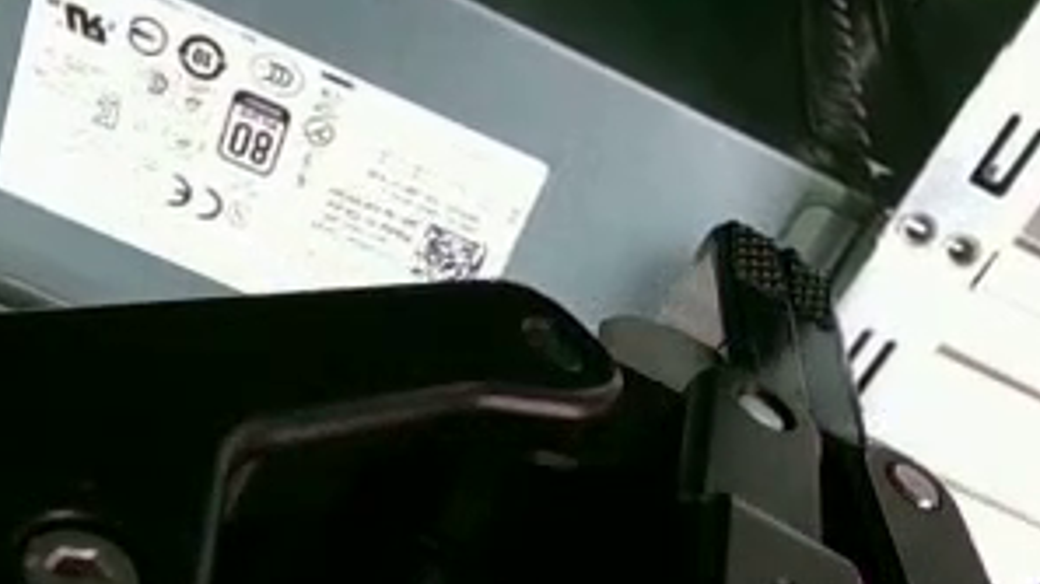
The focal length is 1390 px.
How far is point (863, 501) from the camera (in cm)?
12.5
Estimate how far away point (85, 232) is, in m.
0.218
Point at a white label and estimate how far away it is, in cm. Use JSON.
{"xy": [166, 127], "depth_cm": 20.8}
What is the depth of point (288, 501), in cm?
9.4
